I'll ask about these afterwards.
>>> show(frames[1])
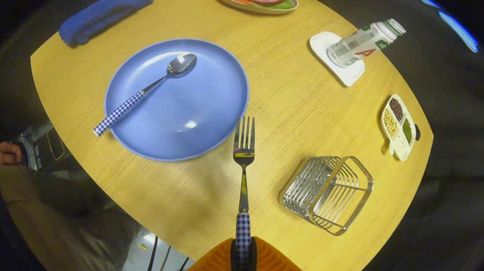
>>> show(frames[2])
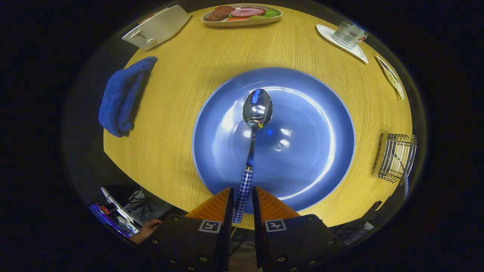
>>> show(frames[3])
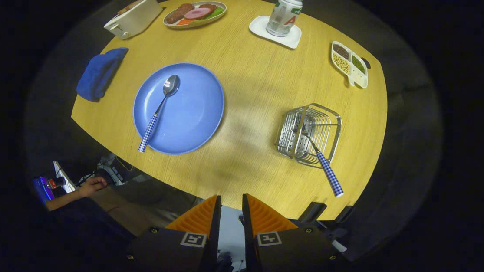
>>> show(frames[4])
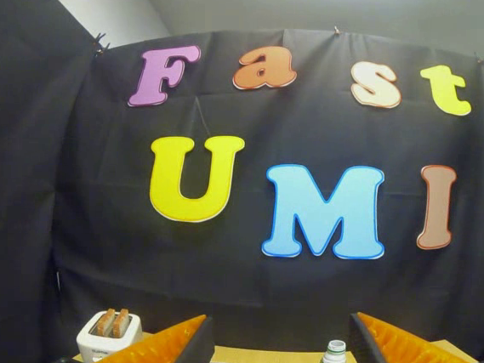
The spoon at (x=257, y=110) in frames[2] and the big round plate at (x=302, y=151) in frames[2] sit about eight centimetres from each other.
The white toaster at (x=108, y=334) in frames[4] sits forty-six centimetres from the camera.
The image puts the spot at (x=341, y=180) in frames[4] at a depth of seventy centimetres.
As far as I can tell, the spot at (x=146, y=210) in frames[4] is eighty-one centimetres from the camera.
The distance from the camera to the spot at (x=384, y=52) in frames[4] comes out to seventy-four centimetres.
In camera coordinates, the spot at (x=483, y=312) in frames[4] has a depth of fifty-five centimetres.
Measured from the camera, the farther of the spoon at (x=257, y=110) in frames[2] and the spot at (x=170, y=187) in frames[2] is the spot at (x=170, y=187) in frames[2].
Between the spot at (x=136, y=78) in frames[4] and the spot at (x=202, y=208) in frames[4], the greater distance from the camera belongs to the spot at (x=136, y=78) in frames[4].
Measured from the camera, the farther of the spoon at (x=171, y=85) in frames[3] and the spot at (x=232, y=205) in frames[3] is the spot at (x=232, y=205) in frames[3].
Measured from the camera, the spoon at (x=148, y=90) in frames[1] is twenty-four centimetres away.
